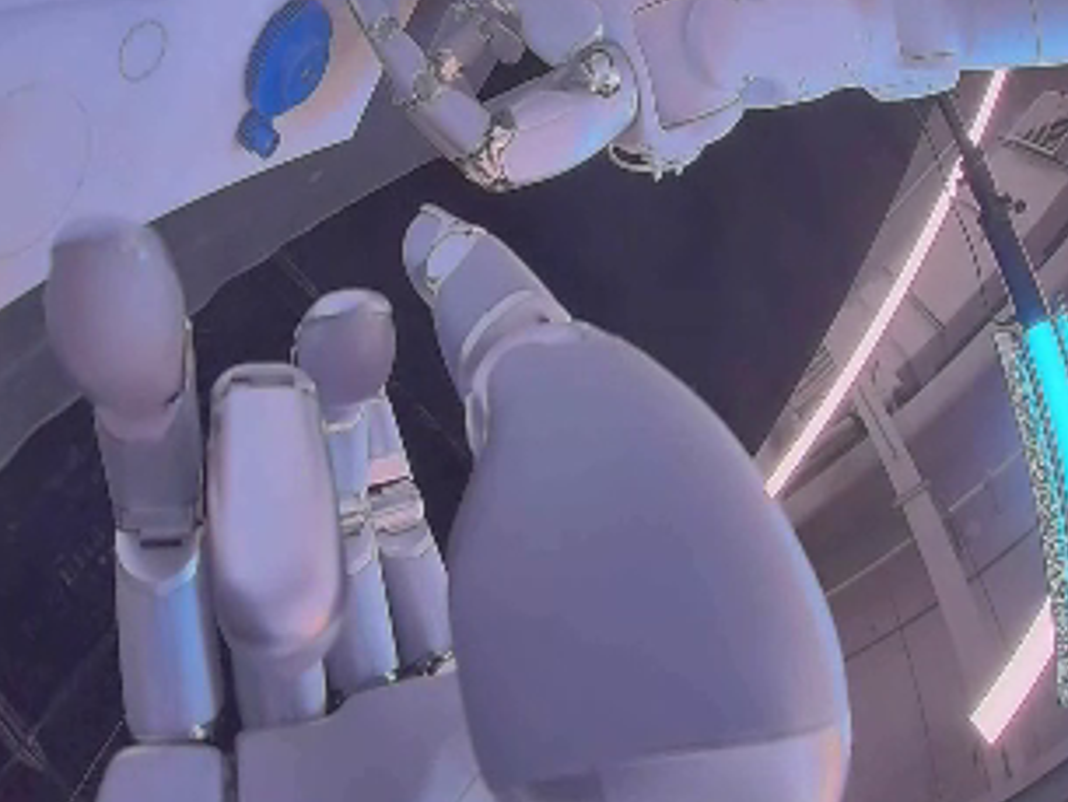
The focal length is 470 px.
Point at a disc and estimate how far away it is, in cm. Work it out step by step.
Pixel: (288, 68)
Edges: (260, 117), (317, 4)
Span in the image = √((317 - 260)² + (117 - 4)²) = 127 px
Actual span ≈ 6.2 cm
Depth = focal length · actual span / span in the image = 470 · 6.2 / 127 = 22.9 cm
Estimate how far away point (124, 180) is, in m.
0.19
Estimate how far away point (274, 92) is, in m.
0.24
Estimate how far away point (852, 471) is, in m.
2.25
